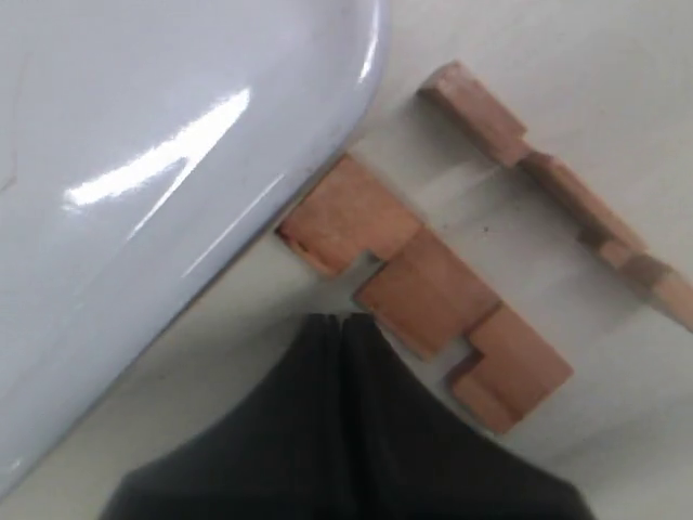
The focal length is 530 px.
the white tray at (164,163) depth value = 12.0 centimeters
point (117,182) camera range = 12.2 centimeters
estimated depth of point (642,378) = 13.1 centimeters
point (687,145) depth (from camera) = 11.8 centimeters
